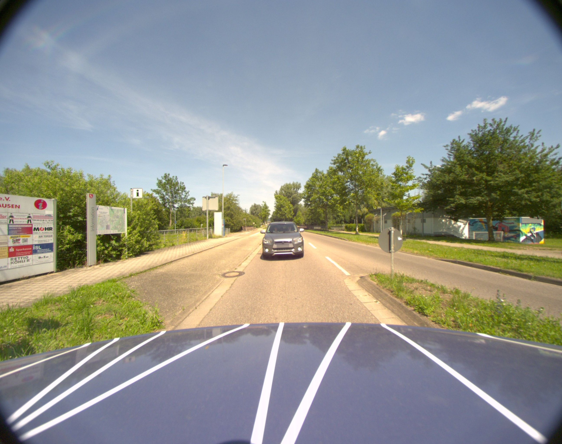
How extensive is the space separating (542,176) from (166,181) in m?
57.1

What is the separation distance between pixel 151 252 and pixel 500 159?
2739 centimetres

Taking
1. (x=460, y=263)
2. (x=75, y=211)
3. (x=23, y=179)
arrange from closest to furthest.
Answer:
1. (x=23, y=179)
2. (x=75, y=211)
3. (x=460, y=263)

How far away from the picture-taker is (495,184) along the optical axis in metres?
16.1

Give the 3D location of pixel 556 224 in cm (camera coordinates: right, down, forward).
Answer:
(5918, 4, 4250)

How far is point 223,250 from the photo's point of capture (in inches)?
476

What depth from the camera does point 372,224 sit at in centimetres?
3583

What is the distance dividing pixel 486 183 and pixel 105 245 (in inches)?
1042

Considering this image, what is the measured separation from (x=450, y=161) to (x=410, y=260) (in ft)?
60.5

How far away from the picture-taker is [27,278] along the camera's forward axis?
5.05 meters

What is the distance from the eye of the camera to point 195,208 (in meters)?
48.6

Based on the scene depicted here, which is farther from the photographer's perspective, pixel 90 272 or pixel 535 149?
pixel 535 149

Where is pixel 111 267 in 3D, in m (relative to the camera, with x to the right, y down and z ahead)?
(-6.17, 1.55, 7.13)

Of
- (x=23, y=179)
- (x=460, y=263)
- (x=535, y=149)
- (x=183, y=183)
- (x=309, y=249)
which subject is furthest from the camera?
(x=183, y=183)

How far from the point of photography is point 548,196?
15409 millimetres

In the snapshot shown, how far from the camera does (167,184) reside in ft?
140

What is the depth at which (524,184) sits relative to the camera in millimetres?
17407

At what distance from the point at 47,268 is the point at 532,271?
14413 mm

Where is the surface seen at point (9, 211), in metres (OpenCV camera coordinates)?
(-6.53, -0.31, 4.73)

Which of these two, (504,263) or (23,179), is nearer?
(23,179)

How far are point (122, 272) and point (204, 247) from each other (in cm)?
639

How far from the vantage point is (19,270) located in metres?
4.86
